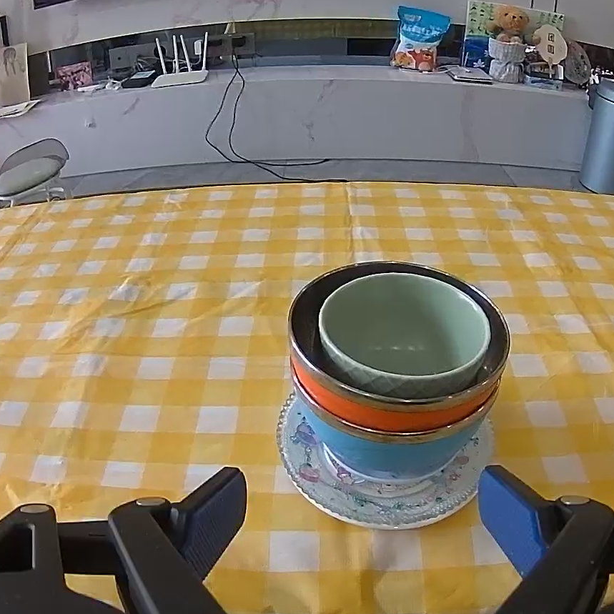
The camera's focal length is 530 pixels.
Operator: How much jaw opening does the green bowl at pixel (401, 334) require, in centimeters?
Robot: About 9.7 centimeters, judging by the image.
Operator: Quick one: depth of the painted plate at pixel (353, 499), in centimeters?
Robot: It's 32.2 centimeters away.
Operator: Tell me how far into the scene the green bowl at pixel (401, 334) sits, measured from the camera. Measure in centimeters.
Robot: It's about 33.0 centimeters away.
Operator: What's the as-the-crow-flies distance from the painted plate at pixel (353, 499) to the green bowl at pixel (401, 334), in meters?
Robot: Somewhere around 0.106 meters.
